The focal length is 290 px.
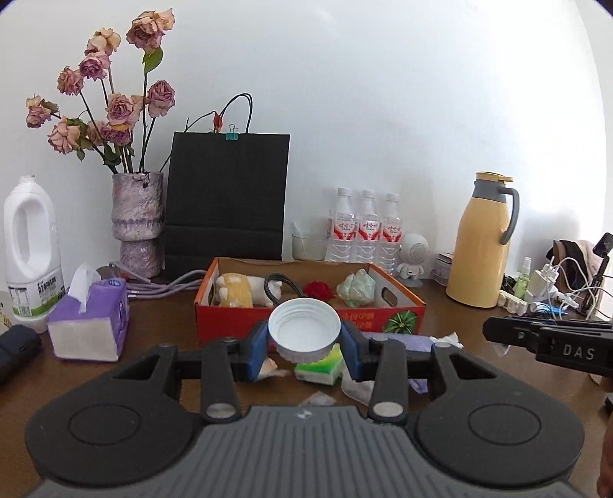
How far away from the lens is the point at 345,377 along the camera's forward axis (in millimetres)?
295

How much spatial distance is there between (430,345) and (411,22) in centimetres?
85.5

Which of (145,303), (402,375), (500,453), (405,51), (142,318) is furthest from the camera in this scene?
(405,51)

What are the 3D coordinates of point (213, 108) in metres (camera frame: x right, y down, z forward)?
(-0.221, -0.356, 0.600)

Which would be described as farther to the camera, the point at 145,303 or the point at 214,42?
the point at 214,42

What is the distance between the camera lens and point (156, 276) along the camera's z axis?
60.3 centimetres

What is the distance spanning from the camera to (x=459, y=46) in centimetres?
61.7

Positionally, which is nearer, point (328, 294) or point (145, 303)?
point (145, 303)

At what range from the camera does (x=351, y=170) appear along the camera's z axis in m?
0.683

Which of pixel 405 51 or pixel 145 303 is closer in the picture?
pixel 145 303

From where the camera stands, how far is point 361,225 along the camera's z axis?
2.194ft

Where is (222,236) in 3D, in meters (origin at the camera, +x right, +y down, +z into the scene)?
(-0.172, -0.040, 0.572)

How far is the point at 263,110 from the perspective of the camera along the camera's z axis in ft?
2.030

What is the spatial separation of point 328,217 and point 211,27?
606mm

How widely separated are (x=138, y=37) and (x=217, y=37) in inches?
13.00

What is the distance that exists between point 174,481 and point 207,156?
1.923ft

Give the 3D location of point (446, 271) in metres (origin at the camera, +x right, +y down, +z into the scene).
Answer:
(0.382, 0.041, 0.710)

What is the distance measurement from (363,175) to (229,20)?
556 millimetres

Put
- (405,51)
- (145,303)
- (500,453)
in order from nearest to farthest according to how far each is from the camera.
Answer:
(500,453), (145,303), (405,51)

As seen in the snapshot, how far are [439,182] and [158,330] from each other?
2.488 ft

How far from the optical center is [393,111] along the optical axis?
657 mm

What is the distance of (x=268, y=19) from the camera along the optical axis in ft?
1.804

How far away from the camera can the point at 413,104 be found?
0.657 m
